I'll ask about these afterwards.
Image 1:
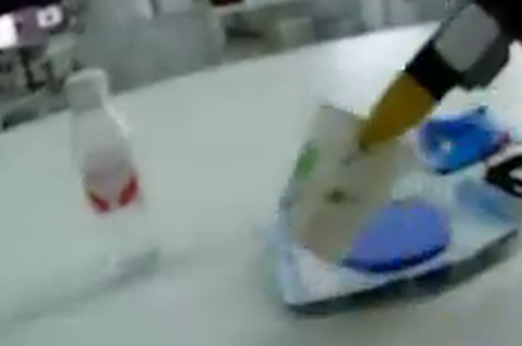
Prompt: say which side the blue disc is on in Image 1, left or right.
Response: right

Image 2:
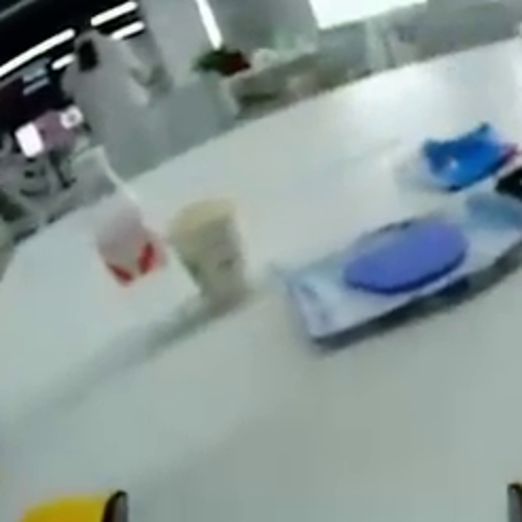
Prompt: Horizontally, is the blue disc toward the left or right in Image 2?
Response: right

